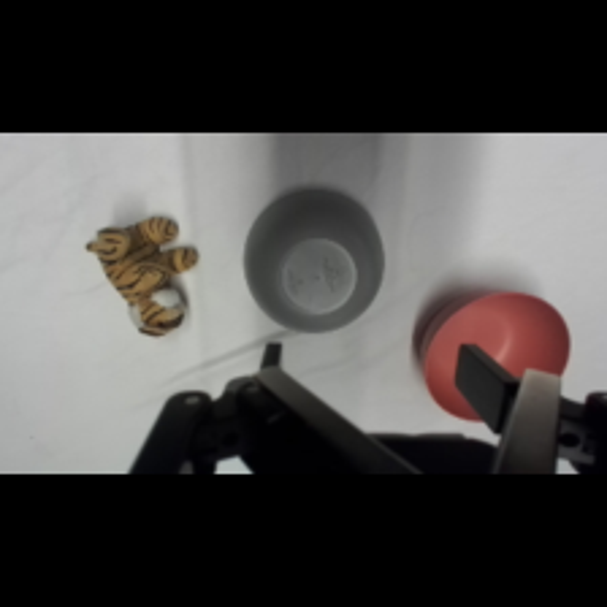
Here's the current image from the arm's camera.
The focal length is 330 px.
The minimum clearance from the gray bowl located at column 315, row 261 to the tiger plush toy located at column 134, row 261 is 0.063 m.
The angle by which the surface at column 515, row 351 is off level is 34 deg.
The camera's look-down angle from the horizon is 72 deg.
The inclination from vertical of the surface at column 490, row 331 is 88 deg.
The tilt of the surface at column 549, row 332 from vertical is 32 deg.
